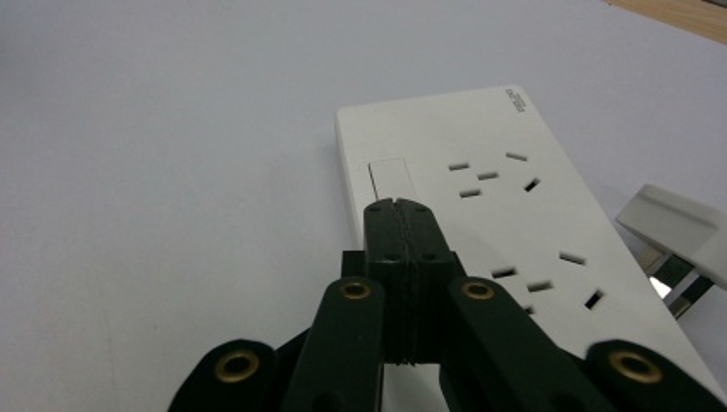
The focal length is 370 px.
In this picture, how far from the camera is the white plug near (678, 229)? No need to be exact.
~0.11 m

is the camera less than 0.16 m away from pixel (681, 249)
Yep

Distance of the rocker switch near (391, 179) from the lens? No need to be exact.
~0.14 m

Which is closest to the camera between pixel (489, 287) and pixel (141, 184)?
Pixel (489, 287)

Identify the one closer to the camera: pixel (635, 330) or pixel (191, 172).
Pixel (635, 330)

i need the depth for pixel (40, 217)
No need to be exact.
~0.16 m

Give me the range from the camera to pixel (158, 181). No need to be exact.
~0.17 m

